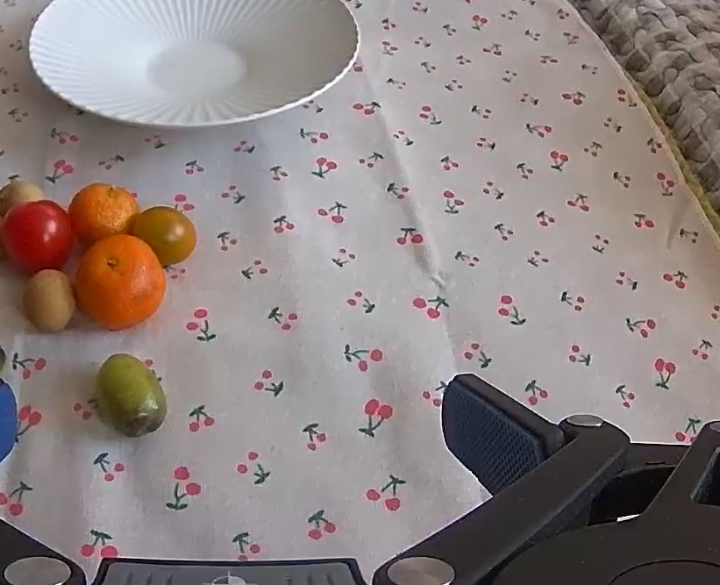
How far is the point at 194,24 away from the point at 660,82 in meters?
0.361

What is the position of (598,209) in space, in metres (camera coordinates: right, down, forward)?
(0.152, -0.049, 0.393)

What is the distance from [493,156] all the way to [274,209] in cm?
15.0

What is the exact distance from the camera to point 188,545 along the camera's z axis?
0.790ft

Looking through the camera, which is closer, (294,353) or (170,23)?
(294,353)

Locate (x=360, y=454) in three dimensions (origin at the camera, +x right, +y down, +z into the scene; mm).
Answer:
(2, 70, 279)

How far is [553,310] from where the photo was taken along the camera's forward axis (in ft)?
1.115

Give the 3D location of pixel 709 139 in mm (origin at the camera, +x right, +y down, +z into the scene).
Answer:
(254, -99, 410)

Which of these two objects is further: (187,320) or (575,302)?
(575,302)

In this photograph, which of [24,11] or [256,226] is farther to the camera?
[24,11]

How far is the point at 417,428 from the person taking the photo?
0.291 m

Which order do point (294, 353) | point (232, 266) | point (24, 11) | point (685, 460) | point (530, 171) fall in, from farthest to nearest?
1. point (24, 11)
2. point (530, 171)
3. point (232, 266)
4. point (294, 353)
5. point (685, 460)

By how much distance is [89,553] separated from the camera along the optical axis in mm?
230

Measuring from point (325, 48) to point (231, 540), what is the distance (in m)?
0.307

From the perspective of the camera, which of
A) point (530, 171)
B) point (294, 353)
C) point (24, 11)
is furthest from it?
point (24, 11)

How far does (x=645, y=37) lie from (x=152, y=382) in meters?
0.454

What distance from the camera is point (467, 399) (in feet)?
0.404

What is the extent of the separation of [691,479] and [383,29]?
47.3 centimetres

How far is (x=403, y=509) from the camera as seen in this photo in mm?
266

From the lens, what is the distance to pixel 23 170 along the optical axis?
344 mm

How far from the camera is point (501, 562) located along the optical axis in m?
0.065

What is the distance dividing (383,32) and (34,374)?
14.32 inches

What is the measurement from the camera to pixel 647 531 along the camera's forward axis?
0.067 meters
